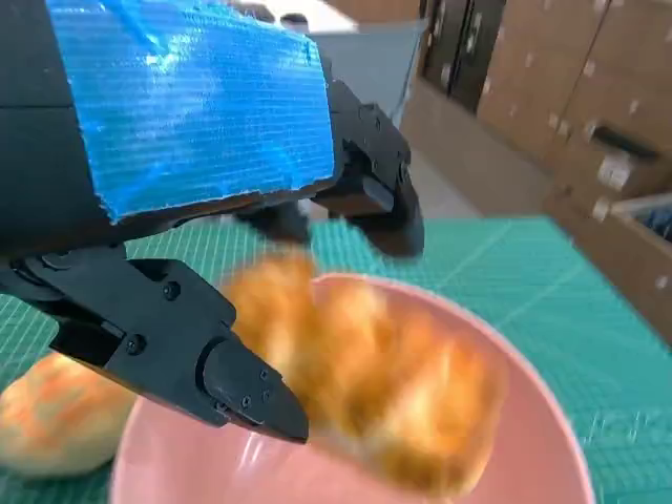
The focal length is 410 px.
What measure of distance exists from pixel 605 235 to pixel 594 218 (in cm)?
8.5

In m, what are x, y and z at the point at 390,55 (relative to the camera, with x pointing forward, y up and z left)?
(0.760, 0.370, -0.103)

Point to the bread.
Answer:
(390,399)

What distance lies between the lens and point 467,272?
1.361 feet

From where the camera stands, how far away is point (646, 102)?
143.5 cm

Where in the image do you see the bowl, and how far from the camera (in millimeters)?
[546, 450], 190 millimeters

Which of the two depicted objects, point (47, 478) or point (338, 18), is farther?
point (338, 18)

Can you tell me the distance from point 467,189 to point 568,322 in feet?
4.58

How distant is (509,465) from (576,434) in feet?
0.38

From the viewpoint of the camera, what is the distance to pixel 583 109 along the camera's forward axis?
164.3 cm

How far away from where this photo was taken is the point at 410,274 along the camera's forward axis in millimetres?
406

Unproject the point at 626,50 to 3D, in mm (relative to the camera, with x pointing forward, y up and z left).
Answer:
(1471, 735, -1052)

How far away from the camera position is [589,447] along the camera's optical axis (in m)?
0.28

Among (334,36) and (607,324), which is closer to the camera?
(607,324)

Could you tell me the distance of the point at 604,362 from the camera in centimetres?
33.5

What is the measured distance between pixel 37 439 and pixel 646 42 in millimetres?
1909

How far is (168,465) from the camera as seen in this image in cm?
18.0

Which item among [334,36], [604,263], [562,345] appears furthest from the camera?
[604,263]

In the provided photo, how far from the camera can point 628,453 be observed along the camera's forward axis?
275mm
